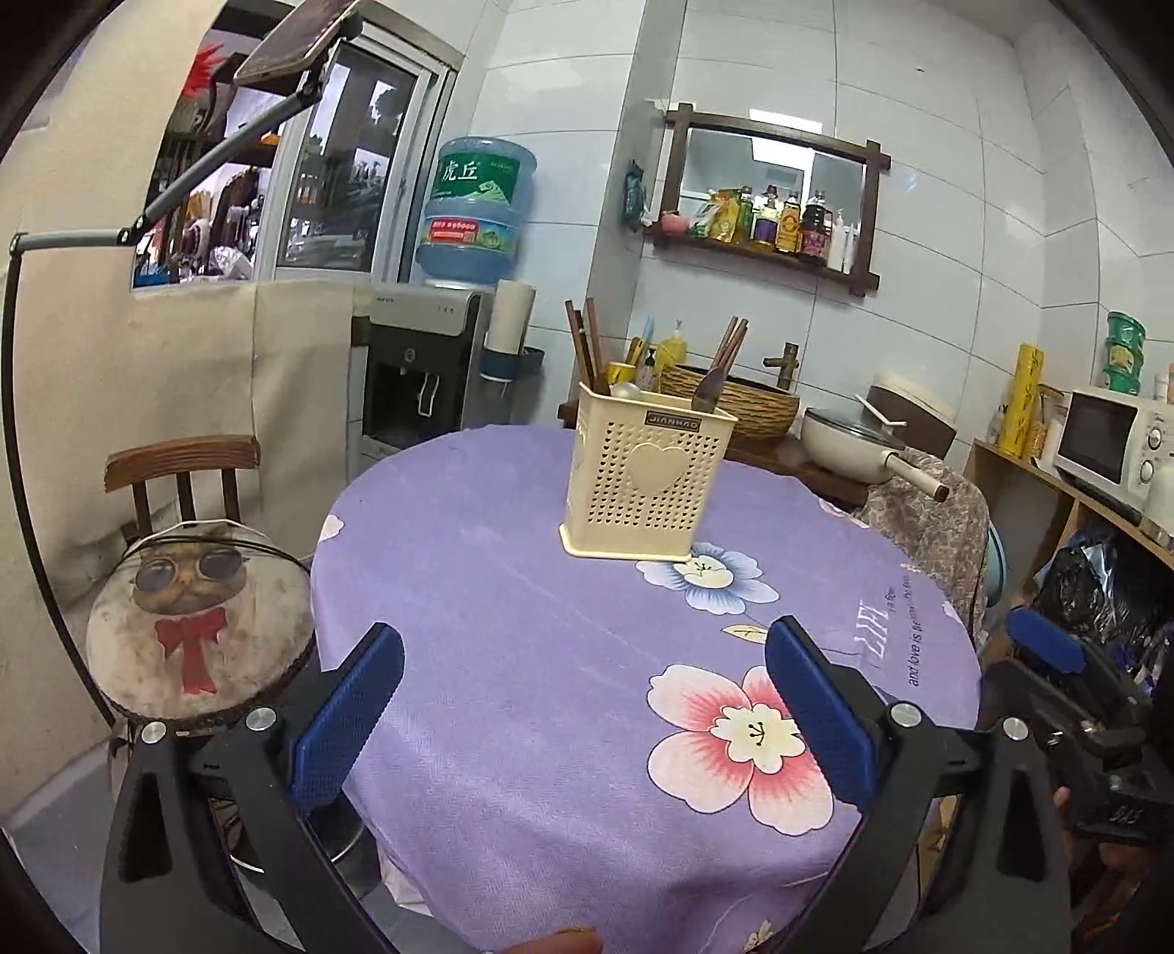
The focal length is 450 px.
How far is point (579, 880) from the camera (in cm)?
15.5
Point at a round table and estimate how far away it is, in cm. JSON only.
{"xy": [514, 661], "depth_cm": 28.2}
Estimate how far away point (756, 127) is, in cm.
104.3
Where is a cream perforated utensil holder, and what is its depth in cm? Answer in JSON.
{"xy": [646, 481], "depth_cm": 41.0}
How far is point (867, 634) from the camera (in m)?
0.354
